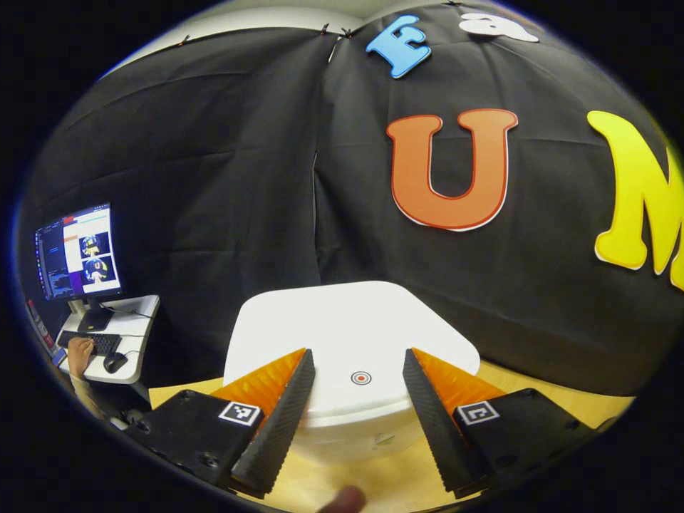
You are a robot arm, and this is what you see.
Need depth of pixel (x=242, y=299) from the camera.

Approximately 70.3 cm.

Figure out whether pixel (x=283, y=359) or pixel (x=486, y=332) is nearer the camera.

Pixel (x=283, y=359).

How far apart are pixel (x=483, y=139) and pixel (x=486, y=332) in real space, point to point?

Approximately 44.4 cm.

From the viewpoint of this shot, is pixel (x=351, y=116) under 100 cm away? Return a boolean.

True

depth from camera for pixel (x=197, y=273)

Approximately 64.1 cm.

